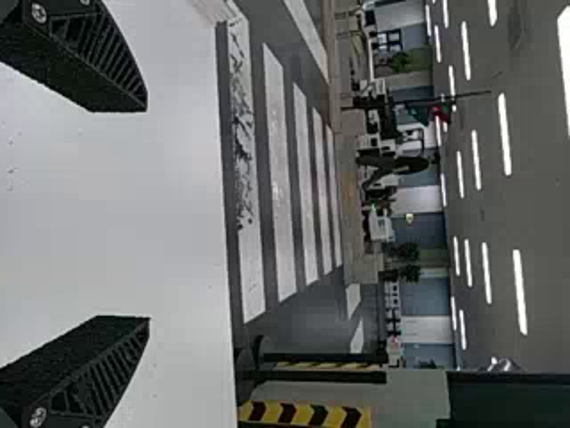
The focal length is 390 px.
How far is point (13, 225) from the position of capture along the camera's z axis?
31.9 cm

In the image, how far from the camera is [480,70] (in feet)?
23.495

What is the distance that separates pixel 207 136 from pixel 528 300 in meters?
6.152

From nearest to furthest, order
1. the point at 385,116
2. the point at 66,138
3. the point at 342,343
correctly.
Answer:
the point at 66,138 → the point at 342,343 → the point at 385,116

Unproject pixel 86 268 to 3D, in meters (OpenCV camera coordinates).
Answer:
(-0.197, 0.054, 0.386)

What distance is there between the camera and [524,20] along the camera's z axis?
470.6cm

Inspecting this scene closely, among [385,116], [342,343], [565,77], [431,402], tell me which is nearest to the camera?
[431,402]

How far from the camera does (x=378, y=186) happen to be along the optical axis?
982.6 centimetres

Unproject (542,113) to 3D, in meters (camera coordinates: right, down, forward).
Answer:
(2.980, -1.168, 4.396)

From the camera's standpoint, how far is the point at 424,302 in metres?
12.153

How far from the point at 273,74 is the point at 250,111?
2.780 feet

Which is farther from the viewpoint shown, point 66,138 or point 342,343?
point 342,343

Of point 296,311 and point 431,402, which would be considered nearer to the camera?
point 431,402

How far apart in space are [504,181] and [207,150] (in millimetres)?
6664

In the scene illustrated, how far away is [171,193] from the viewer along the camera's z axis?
0.537 meters

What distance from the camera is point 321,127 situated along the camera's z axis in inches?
224.29

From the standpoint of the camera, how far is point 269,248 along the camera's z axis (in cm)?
313.7

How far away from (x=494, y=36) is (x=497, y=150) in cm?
182.4

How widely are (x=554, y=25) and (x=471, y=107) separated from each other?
4.543 m

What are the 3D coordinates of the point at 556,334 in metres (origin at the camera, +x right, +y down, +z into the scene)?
(3.204, 1.421, 4.482)

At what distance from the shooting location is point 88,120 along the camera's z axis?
40.4 cm

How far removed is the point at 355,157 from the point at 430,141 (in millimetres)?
4837
